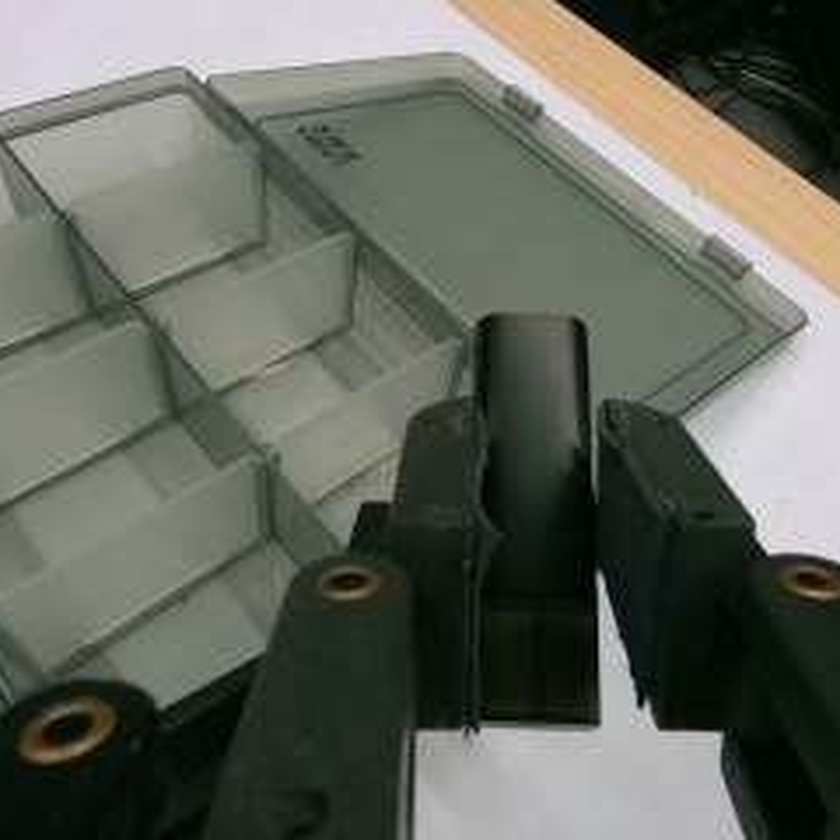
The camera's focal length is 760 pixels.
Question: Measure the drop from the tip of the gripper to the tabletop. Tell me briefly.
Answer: The tool tip's height over the tabletop is 4.0 inches.

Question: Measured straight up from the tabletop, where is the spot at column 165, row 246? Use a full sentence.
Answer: Relative to the tabletop, the height of the spot at column 165, row 246 is 0.6 inches.

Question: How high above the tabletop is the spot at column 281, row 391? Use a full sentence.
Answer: Measured up from the tabletop, the spot at column 281, row 391 is at 0.0 inches.

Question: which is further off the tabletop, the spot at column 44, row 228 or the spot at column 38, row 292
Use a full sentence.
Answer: Of the spot at column 44, row 228 and the spot at column 38, row 292, the spot at column 44, row 228 is higher.

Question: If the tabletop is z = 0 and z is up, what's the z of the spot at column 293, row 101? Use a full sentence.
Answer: The spot at column 293, row 101 is 0.7 inches above the tabletop.

